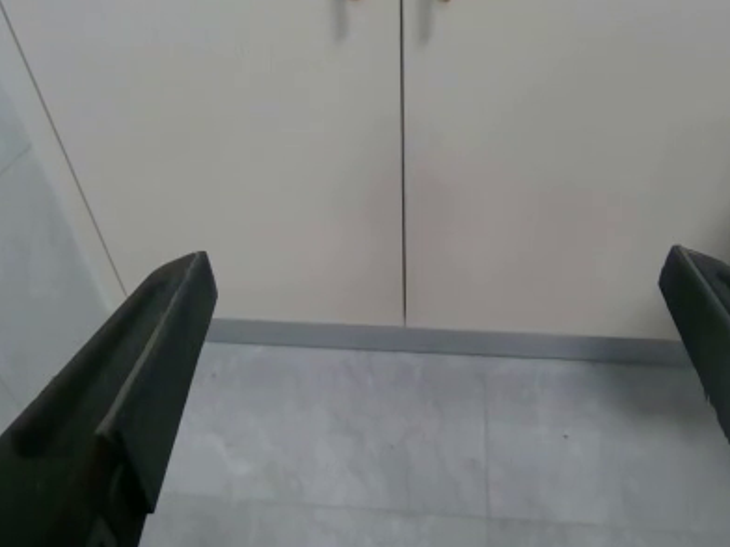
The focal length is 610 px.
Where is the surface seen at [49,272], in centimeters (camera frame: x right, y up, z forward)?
(-40.5, 0.1, 80.1)

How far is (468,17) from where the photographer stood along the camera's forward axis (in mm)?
601

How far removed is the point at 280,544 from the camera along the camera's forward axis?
0.80m

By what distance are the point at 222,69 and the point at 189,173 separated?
0.15 metres

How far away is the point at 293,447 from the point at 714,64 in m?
0.73

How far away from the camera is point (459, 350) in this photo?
1.02 meters

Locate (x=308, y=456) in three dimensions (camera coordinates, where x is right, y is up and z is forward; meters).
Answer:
(-0.082, -0.273, 0.899)

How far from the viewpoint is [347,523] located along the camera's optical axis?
0.82 m

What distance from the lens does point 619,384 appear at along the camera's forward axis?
0.95m

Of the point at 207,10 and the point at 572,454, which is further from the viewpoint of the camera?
the point at 572,454

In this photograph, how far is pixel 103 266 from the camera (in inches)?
35.18

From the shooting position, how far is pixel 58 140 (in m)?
0.75

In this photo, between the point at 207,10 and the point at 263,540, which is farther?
the point at 263,540

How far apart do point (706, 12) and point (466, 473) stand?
0.64 m

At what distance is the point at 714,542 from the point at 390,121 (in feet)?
2.26

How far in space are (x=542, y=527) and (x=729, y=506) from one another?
0.26 m

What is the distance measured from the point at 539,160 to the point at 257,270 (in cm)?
41.3

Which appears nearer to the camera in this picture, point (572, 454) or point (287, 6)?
point (287, 6)

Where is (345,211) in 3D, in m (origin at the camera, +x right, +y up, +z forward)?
(-0.022, 0.080, 0.783)

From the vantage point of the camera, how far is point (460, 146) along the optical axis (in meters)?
0.70

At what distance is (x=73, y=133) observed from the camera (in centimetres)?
74.5
